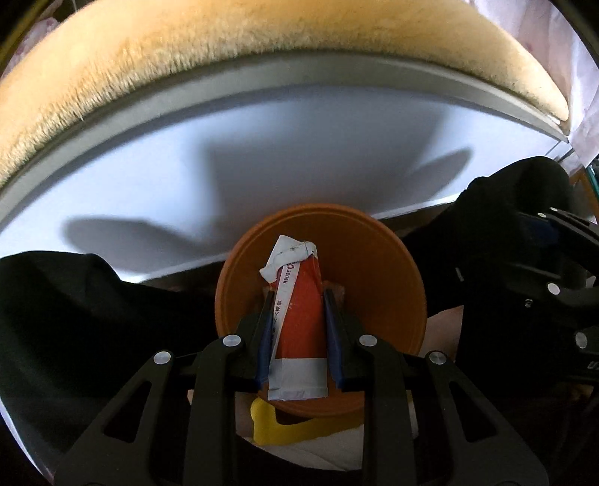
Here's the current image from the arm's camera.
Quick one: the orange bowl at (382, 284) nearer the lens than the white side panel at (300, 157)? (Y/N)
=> N.
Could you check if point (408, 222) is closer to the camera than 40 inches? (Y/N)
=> Y.
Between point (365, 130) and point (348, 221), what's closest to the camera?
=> Point (365, 130).
